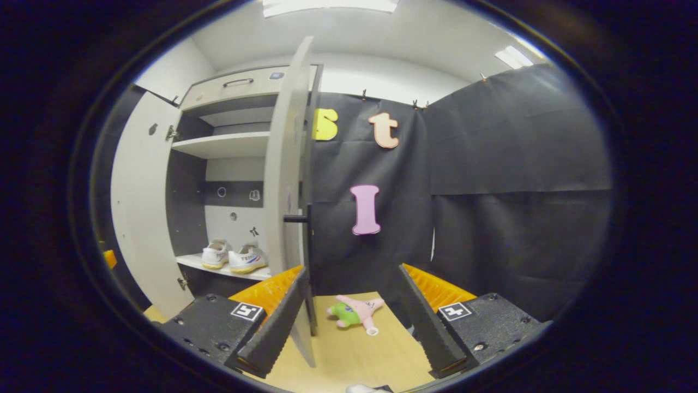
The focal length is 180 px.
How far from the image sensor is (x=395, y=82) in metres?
1.050

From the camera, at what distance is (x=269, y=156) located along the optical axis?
15.9 centimetres

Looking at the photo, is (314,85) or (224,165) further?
(224,165)

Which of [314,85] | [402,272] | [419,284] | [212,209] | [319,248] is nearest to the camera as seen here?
[419,284]

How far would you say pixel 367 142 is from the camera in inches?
39.13

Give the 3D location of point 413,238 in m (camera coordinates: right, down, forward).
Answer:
(0.385, 0.260, 1.005)

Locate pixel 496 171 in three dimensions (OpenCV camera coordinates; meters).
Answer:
(0.633, -0.145, 0.553)

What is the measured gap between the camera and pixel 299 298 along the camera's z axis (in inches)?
4.40

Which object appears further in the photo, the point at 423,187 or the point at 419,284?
the point at 423,187

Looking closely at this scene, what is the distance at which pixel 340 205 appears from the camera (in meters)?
0.982

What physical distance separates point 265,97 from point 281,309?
604mm

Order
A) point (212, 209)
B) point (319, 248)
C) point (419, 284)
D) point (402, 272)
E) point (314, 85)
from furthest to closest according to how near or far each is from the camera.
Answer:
point (319, 248)
point (212, 209)
point (314, 85)
point (402, 272)
point (419, 284)

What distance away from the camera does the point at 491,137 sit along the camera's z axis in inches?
21.55

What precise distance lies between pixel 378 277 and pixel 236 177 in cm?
100.1

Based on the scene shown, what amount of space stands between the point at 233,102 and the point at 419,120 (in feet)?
3.495

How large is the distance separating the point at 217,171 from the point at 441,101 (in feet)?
4.180

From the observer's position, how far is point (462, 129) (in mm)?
705

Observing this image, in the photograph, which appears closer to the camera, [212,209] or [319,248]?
[212,209]

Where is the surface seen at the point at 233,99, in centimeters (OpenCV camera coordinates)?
(-37.9, -37.1, 37.2)

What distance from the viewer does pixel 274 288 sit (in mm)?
101

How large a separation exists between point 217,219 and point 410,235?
3.402 feet

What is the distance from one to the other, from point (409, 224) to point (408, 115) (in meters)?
0.814

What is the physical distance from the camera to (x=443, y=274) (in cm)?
86.4
